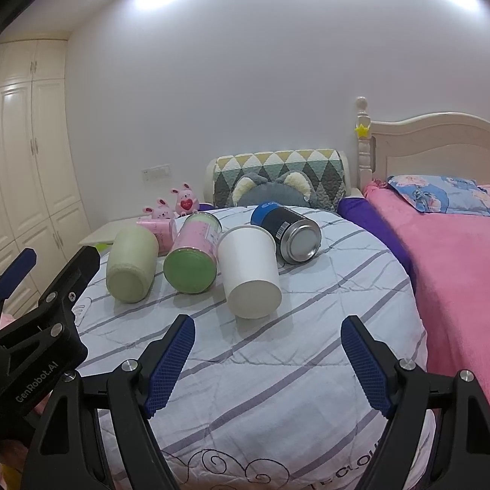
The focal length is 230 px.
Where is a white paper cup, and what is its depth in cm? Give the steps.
Location: (250, 271)
Edge pixels: (221, 275), (277, 268)
Size in pixels = √((277 - 221)² + (275 - 268)²) = 56 px
True size ≈ 5.4 cm
Distance from the camera = focal length · true size / size in pixels = 230 · 5.4 / 56 = 22.2 cm
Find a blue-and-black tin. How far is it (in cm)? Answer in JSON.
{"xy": [290, 234], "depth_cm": 28.7}
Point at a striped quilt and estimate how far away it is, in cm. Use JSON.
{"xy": [271, 369], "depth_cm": 17.1}
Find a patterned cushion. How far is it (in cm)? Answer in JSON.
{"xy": [279, 177], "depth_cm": 100.8}
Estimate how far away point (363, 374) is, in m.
0.08
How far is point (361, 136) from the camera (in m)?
1.00
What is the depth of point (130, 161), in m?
1.33
